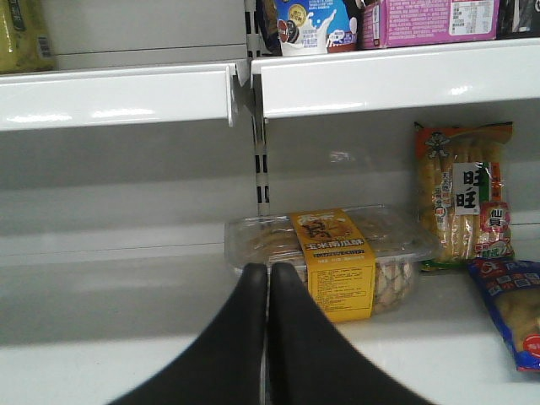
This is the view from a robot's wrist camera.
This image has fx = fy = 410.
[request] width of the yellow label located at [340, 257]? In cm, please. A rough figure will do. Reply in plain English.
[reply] Roughly 7 cm.
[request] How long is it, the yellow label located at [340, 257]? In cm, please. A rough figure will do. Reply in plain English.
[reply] 14 cm.
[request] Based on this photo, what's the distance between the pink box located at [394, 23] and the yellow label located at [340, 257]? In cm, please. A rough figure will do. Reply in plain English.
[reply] I get 24 cm.
